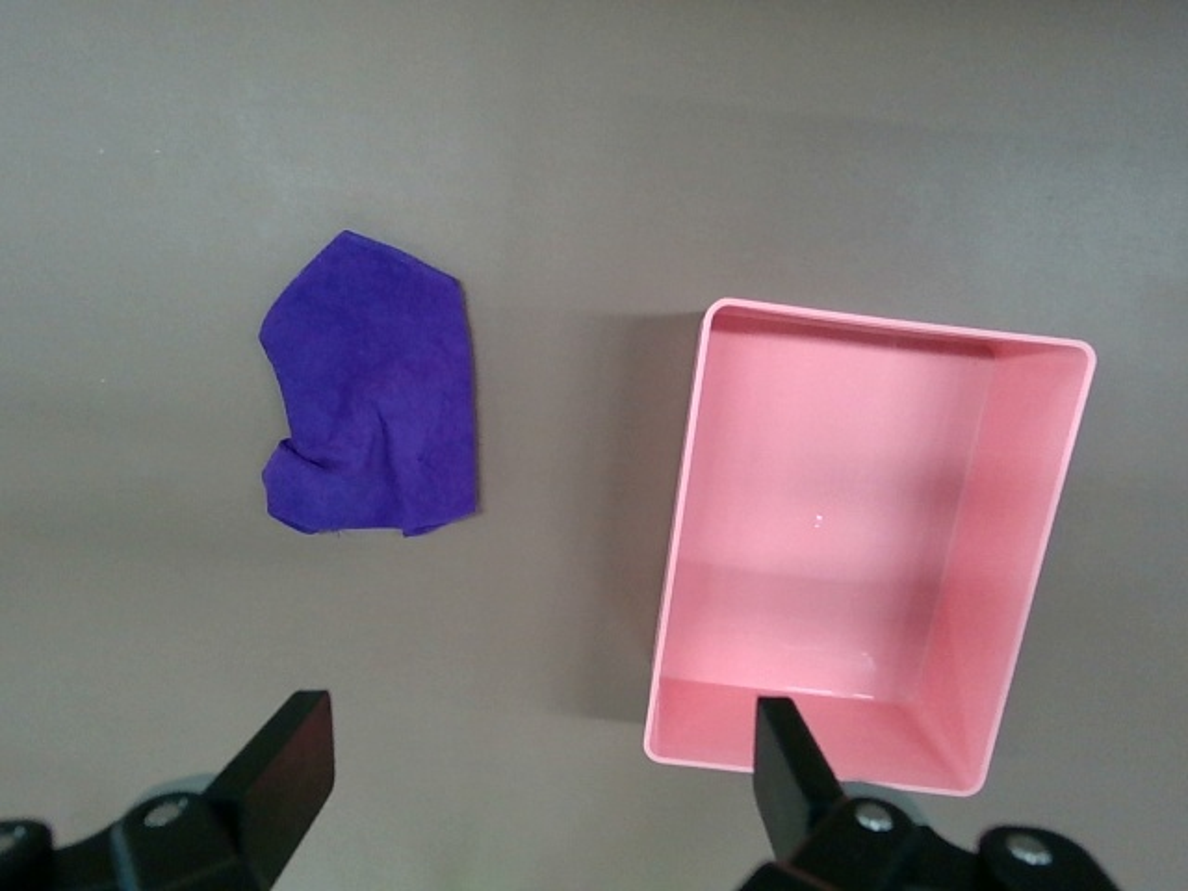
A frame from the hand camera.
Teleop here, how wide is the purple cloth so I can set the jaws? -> approx. 14.6 centimeters
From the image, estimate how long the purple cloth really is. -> approx. 21.9 centimeters
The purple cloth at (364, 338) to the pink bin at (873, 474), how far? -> approx. 40.1 centimeters
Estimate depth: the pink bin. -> approx. 55.6 centimeters
